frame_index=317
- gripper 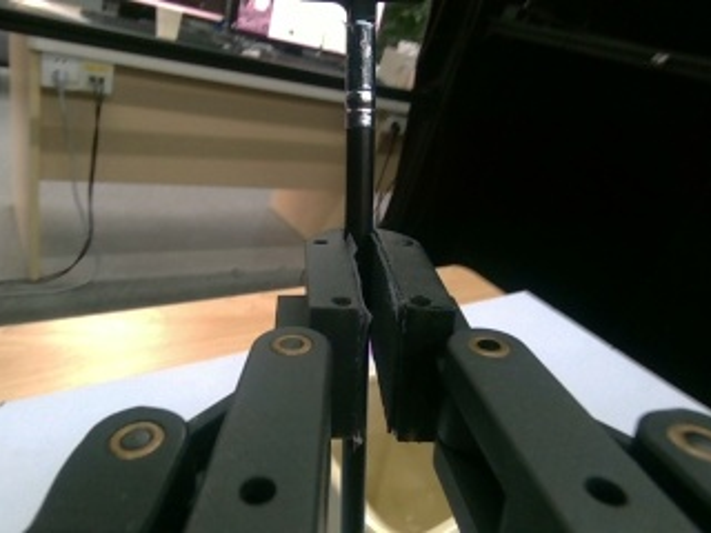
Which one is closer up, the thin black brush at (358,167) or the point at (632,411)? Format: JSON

{"value": "thin black brush at (358,167)"}

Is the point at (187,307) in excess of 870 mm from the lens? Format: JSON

{"value": false}

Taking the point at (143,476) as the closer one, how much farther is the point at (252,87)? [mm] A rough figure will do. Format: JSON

{"value_mm": 1505}

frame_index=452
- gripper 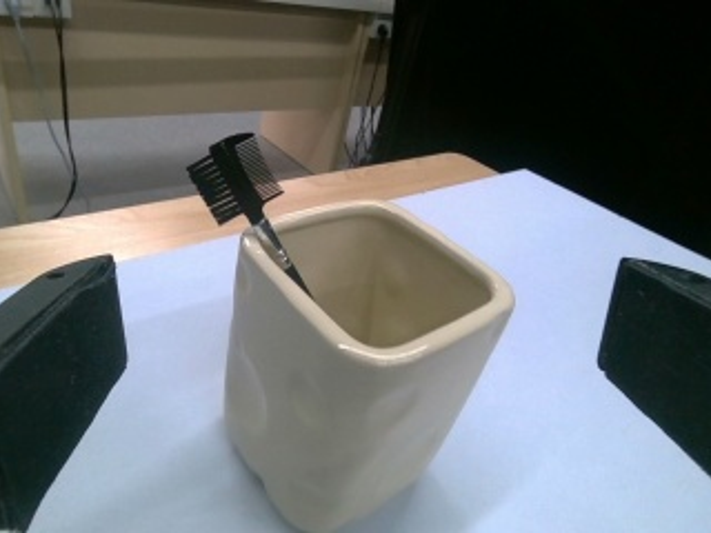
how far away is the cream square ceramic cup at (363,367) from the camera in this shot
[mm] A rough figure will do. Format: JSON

{"value_mm": 136}

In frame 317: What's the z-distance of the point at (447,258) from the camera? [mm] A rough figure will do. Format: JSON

{"value_mm": 1670}

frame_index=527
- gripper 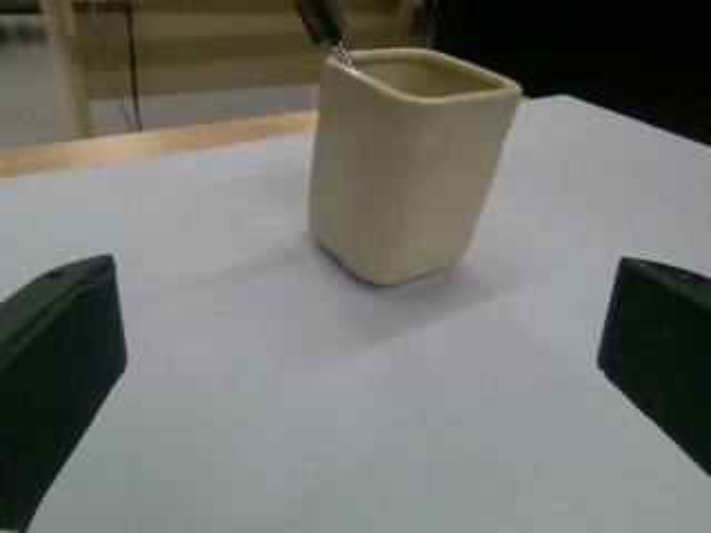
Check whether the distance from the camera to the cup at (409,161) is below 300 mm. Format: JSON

{"value": true}

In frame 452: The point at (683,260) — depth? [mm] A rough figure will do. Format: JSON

{"value_mm": 497}

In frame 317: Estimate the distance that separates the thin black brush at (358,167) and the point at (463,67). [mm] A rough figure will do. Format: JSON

{"value_mm": 1446}

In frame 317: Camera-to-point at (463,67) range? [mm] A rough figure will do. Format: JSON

{"value_mm": 1411}

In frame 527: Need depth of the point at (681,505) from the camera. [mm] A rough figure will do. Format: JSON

{"value_mm": 198}

